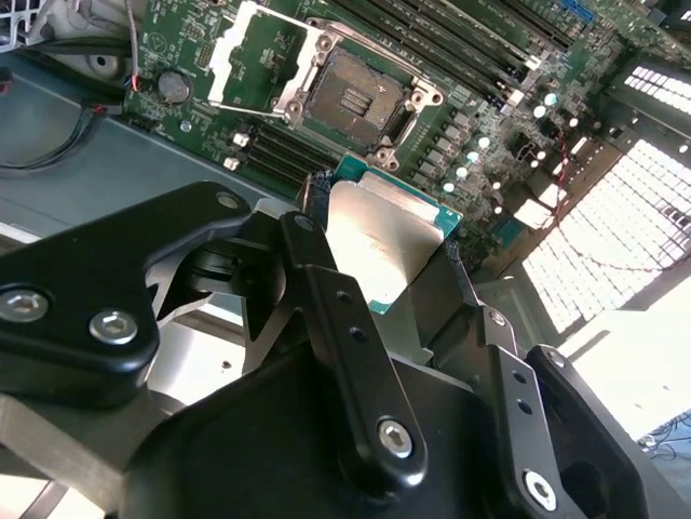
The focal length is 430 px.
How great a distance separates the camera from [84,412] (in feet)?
0.197

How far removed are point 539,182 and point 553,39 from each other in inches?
3.79

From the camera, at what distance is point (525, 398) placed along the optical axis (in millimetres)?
88

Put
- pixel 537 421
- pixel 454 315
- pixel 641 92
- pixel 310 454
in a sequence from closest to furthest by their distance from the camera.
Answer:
1. pixel 310 454
2. pixel 537 421
3. pixel 454 315
4. pixel 641 92

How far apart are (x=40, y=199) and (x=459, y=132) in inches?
10.28

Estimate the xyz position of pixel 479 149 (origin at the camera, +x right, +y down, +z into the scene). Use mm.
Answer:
(101, -80, 317)

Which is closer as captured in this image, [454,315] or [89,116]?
[454,315]

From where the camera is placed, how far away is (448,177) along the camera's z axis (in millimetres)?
331

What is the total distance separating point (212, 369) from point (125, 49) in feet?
0.974

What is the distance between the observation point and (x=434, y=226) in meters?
0.149

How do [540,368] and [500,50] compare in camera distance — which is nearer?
[540,368]

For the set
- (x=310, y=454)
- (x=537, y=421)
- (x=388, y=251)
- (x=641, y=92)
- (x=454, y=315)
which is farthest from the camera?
(x=641, y=92)

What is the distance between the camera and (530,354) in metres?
0.116

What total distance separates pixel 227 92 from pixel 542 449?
0.292m

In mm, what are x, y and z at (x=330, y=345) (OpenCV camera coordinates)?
(-2, 15, 74)

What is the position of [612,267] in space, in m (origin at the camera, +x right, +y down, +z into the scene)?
(0.160, 0.006, 0.252)

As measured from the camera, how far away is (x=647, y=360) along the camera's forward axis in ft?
1.592

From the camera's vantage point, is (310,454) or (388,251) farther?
(388,251)

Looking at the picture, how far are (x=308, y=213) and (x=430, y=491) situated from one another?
0.264 ft

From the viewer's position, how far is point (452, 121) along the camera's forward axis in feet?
0.992

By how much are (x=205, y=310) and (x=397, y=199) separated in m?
0.119

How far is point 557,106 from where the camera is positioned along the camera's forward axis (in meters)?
0.298

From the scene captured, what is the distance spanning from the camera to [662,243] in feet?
0.750
